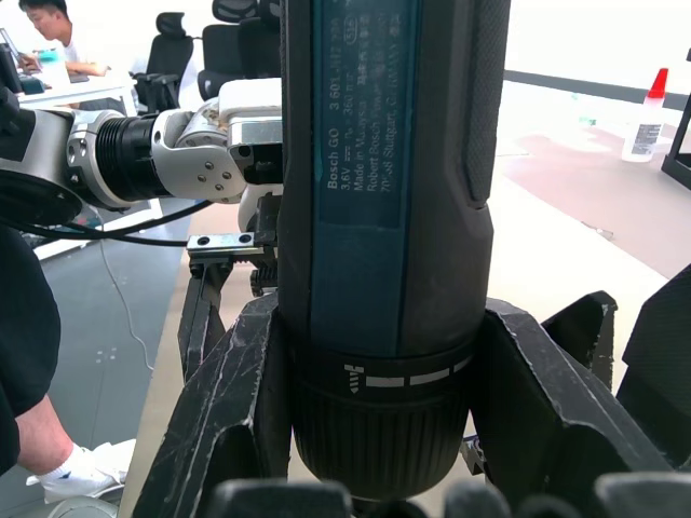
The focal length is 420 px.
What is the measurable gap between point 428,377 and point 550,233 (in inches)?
14.51

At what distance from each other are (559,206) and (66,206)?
0.446 m

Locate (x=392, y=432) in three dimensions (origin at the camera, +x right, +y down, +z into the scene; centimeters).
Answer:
(0.8, 3.2, 7.5)

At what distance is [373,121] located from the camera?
61 mm

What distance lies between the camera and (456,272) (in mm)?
67

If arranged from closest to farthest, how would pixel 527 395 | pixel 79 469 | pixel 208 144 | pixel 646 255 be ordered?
1. pixel 527 395
2. pixel 208 144
3. pixel 646 255
4. pixel 79 469

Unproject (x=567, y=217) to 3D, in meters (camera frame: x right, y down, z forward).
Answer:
(0.223, -0.037, 0.419)

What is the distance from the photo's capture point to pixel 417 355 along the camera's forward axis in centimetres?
6.9

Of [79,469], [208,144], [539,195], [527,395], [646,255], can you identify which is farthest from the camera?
[79,469]

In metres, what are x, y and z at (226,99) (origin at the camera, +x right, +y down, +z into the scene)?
(-0.051, -0.066, 0.178)

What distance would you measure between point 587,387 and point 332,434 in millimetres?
44

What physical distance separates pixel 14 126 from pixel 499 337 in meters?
0.287

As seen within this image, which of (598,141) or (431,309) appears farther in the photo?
(598,141)

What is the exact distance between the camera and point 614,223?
0.402 m

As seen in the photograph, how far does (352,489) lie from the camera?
0.082m

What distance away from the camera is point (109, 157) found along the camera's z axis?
263mm

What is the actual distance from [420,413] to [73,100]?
5.950 feet

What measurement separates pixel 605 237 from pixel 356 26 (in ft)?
1.307

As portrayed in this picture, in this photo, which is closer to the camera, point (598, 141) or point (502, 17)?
point (502, 17)

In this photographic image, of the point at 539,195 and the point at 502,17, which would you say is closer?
the point at 502,17

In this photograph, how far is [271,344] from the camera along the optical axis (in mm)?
70

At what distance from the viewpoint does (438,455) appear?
8.2cm

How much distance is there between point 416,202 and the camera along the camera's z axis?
0.063 meters
